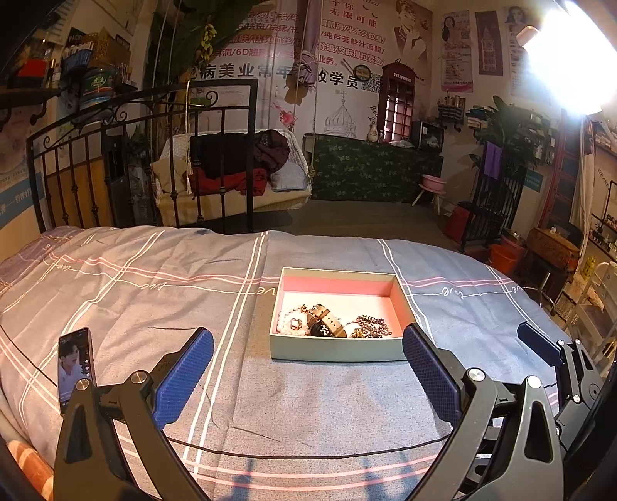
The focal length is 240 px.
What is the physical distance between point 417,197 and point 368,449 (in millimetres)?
3136

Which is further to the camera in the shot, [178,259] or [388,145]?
[388,145]

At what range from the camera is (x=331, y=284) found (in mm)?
409

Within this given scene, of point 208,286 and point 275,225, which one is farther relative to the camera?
point 275,225

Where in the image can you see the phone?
(75, 365)

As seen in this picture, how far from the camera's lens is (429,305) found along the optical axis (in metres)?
0.399

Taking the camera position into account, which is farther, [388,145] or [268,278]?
[388,145]

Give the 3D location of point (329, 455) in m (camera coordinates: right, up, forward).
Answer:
(0.021, -0.194, 0.174)

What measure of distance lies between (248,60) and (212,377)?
9.614 feet

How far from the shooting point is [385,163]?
259.7 cm

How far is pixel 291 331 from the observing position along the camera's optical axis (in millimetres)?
335

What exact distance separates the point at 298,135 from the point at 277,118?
34.1cm

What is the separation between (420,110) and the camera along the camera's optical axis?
266.4cm

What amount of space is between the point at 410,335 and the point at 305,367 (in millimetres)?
215

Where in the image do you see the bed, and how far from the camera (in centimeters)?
(154, 278), 41.9 centimeters

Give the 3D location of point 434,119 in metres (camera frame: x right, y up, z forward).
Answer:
(1.849, 2.049, 2.656)

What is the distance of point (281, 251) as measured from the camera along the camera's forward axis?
538 mm

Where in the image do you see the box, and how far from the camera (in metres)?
[339, 349], 0.278 metres

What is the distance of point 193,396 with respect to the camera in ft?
0.728

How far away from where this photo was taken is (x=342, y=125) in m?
2.624
